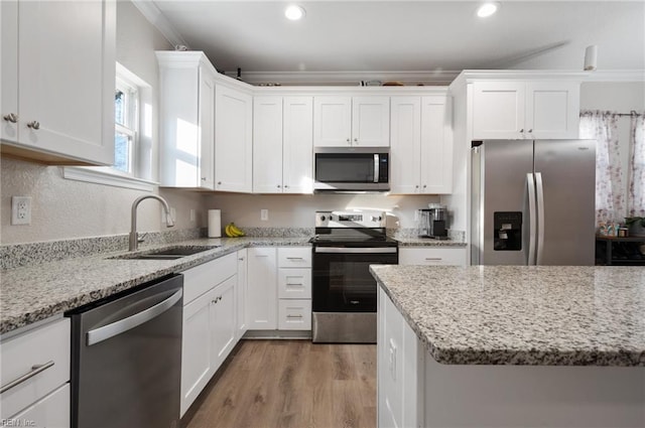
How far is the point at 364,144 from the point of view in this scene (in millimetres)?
2980

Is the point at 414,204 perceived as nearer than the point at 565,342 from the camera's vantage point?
No

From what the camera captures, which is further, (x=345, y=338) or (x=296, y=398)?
(x=345, y=338)

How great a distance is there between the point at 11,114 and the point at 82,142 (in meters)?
0.28

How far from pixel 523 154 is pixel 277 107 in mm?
2196

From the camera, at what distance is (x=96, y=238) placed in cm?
174

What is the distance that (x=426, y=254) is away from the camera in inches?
105

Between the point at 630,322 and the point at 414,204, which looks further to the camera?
the point at 414,204

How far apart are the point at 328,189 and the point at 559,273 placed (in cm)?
202

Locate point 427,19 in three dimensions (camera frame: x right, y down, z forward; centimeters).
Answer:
(82, -151, 238)

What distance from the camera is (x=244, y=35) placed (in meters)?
2.59

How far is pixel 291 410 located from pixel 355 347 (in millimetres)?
955

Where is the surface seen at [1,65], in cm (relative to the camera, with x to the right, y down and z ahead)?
(-96, -44, 91)

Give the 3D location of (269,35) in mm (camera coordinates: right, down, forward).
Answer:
(-449, -1512, 2588)

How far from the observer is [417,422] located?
0.65 metres

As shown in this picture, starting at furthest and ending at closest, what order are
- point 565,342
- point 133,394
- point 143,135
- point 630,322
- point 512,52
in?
1. point 512,52
2. point 143,135
3. point 133,394
4. point 630,322
5. point 565,342

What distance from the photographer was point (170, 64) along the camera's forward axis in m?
2.43

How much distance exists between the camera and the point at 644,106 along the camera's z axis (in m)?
3.35

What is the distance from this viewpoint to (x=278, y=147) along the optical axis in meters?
2.99

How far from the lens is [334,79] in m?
3.30

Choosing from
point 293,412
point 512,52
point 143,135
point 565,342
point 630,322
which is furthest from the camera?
point 512,52

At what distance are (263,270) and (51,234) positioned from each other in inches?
60.1

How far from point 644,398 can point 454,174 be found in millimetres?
2530
